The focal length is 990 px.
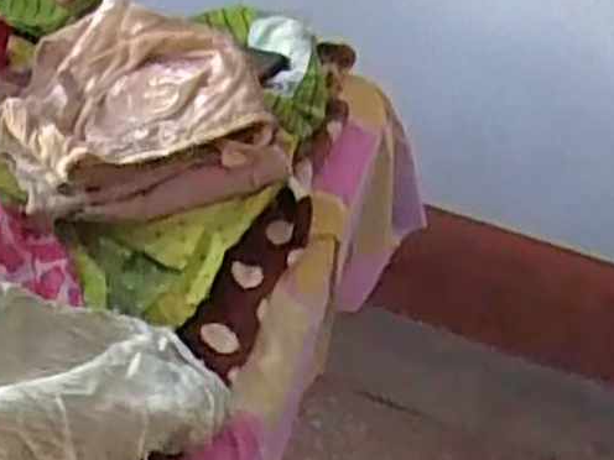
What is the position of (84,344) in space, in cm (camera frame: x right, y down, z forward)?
(-11.9, 6.2, 52.1)

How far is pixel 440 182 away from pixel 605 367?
404 mm

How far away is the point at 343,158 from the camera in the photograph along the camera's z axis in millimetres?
827

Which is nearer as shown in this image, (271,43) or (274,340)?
(274,340)

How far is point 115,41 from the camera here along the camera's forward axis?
716mm

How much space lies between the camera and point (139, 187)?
0.657 metres

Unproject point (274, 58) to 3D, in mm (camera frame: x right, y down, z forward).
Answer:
(-30, -148, 869)

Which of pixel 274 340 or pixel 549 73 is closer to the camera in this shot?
pixel 274 340

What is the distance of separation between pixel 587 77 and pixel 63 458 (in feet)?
3.478

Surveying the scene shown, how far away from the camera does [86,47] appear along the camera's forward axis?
2.371 ft

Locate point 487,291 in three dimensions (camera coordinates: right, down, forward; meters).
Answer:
(0.257, 0.090, 1.517)

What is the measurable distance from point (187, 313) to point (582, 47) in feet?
2.776

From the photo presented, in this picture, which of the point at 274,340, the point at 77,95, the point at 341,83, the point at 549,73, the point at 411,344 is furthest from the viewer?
the point at 411,344

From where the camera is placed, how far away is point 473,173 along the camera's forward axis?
1.412 metres

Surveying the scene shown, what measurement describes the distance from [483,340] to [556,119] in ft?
1.136

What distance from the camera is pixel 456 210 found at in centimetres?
145.0

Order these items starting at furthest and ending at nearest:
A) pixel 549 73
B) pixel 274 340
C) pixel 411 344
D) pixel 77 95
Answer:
pixel 411 344, pixel 549 73, pixel 77 95, pixel 274 340

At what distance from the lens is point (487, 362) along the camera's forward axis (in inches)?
59.52

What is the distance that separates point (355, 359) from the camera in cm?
143.1

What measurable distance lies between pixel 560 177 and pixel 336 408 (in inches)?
17.77

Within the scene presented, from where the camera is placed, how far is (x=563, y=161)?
145.0cm

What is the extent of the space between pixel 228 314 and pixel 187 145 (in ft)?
0.402

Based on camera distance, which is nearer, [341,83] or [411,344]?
[341,83]
